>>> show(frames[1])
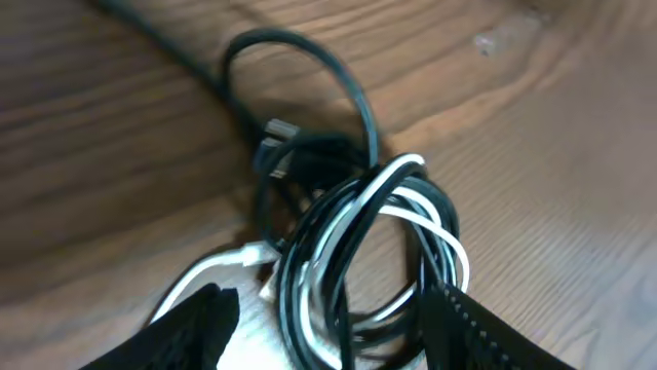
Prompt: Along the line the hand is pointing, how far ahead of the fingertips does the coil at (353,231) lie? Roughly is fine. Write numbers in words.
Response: Four centimetres

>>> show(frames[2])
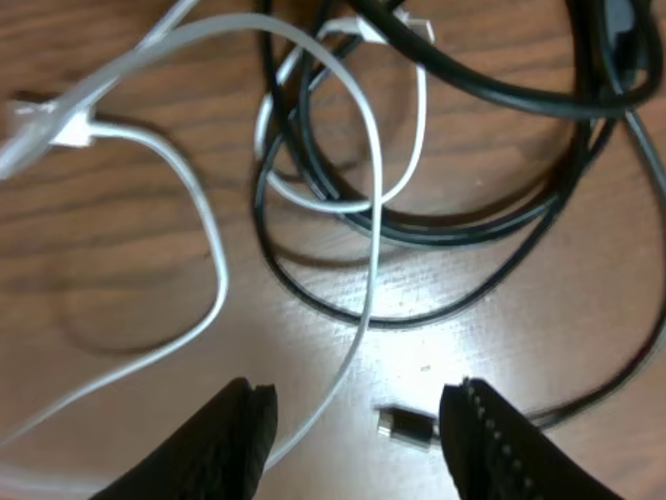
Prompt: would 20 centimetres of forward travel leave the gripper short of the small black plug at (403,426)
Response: No

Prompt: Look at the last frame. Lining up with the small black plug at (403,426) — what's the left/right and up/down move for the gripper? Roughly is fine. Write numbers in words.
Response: Two centimetres right / eleven centimetres down

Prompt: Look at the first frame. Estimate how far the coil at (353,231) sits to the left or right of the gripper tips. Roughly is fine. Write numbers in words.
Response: One centimetre right

